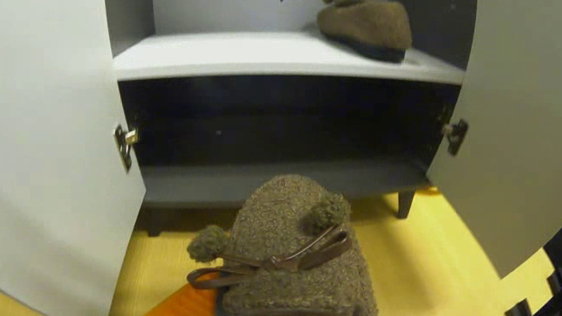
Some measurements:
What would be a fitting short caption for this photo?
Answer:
Brown footwear and an open cabinet
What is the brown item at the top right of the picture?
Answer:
A shoe
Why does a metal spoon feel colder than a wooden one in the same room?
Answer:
Metal conducts heat away from your hand faster than wood does.
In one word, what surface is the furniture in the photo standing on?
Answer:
Floor
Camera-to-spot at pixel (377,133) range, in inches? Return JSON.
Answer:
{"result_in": 21.3}
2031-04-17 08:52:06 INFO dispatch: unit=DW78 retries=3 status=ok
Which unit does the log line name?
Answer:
DW78
